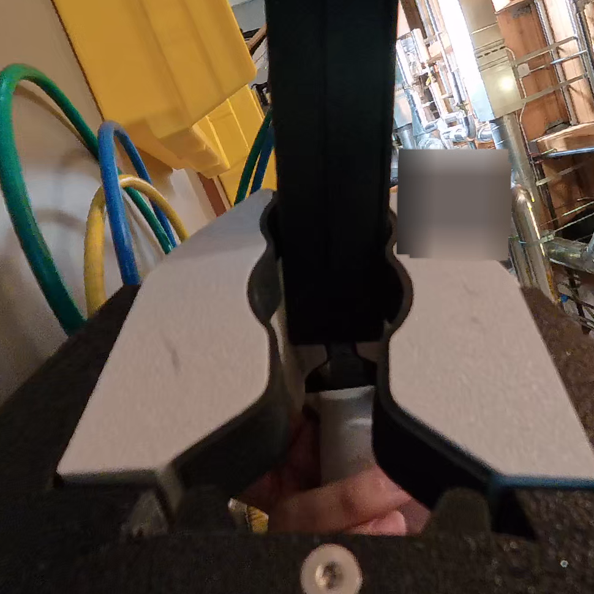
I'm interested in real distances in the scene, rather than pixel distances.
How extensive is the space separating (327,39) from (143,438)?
7.6 centimetres

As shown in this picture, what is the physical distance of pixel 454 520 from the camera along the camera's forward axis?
0.059m

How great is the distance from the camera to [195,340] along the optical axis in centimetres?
8.4

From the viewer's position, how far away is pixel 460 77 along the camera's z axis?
3834 mm

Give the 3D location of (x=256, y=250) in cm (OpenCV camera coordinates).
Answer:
(-0.8, -1.0, 10.2)

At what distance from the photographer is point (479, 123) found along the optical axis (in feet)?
13.133

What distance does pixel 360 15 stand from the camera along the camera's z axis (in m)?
0.087

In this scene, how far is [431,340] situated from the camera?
81 mm

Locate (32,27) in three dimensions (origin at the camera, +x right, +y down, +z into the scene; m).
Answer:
(-0.138, -0.143, 0.255)

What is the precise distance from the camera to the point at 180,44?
0.303m

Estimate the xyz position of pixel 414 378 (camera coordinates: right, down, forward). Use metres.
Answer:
(0.018, 0.012, 0.075)

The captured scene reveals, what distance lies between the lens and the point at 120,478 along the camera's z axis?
0.220ft

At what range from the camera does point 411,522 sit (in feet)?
0.683
